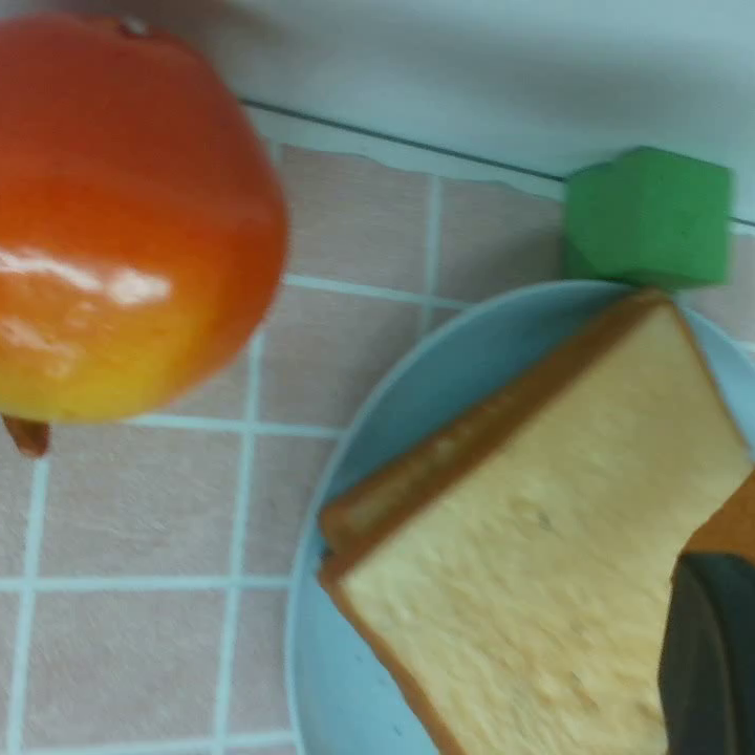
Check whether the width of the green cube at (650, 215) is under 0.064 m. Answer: yes
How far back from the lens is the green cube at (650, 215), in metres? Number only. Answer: 0.263
